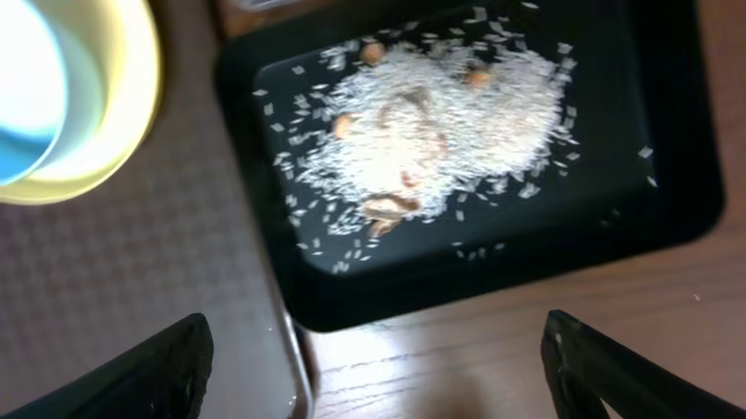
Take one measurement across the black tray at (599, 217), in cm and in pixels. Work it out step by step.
Physical size ≈ 27.5 cm
Edge pixels: (247, 188), (704, 76)
Size in pixels = √((704 − 247)² + (188 − 76)²) = 471 px
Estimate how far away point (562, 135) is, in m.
0.25
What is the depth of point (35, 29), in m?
0.24
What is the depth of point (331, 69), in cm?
25.0
